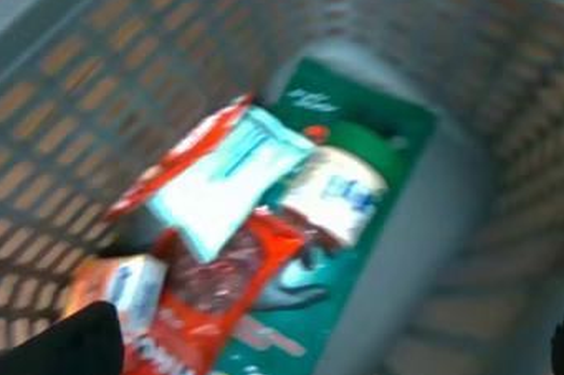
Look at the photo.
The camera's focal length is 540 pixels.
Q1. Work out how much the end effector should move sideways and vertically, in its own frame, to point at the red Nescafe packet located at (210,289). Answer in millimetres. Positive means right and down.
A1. (-96, 212)

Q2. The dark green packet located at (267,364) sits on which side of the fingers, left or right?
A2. left

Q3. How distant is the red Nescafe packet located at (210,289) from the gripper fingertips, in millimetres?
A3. 342

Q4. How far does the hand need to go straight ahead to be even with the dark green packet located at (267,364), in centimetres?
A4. 22.8

